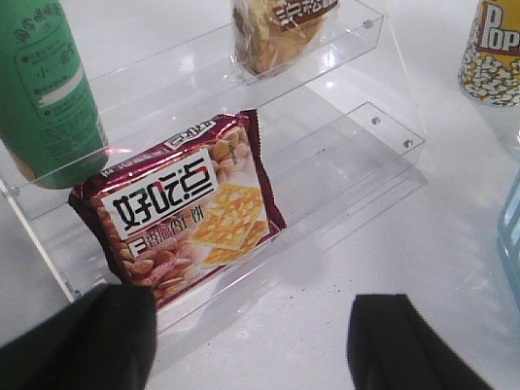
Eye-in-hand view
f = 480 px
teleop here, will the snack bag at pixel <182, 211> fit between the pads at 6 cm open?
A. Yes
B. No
B
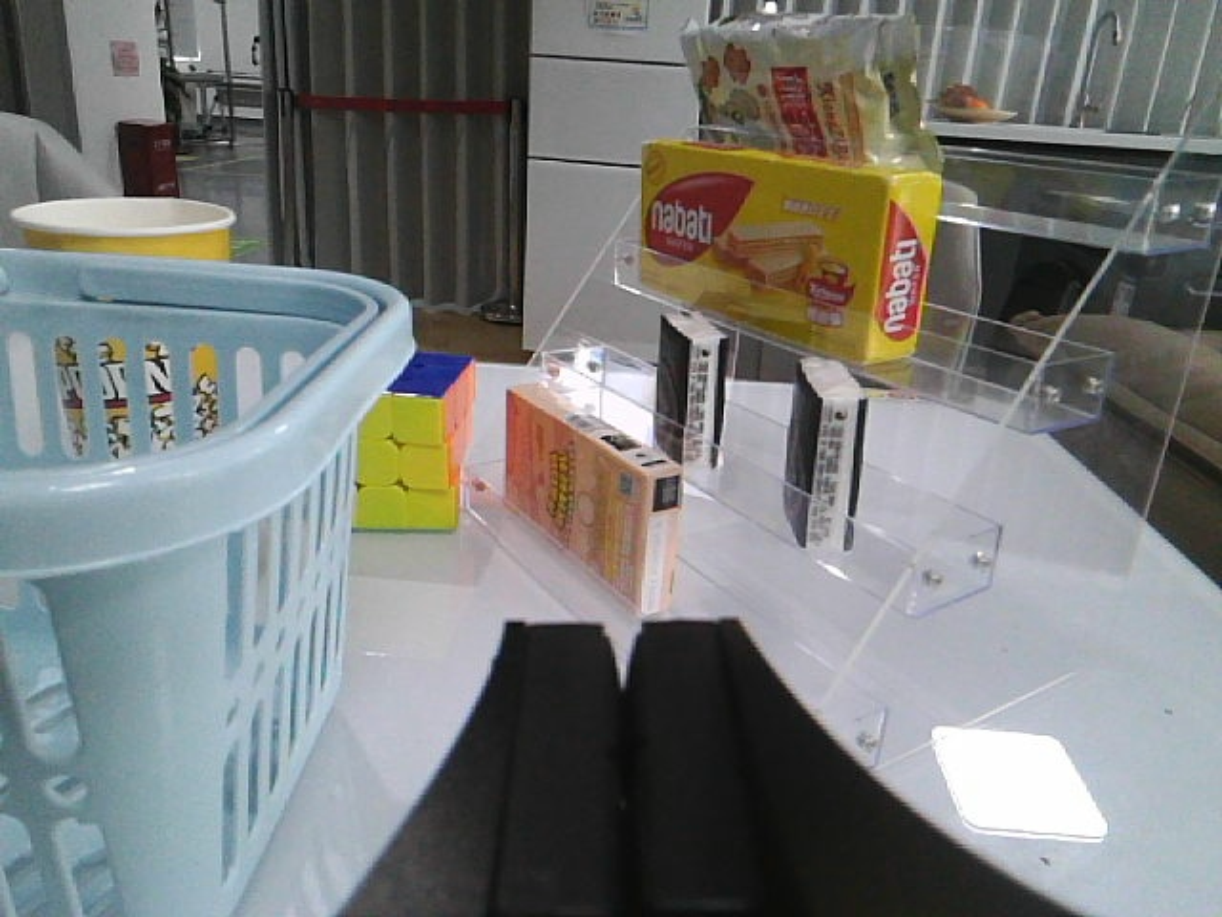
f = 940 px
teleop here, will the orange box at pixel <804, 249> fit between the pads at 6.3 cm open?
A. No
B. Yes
A
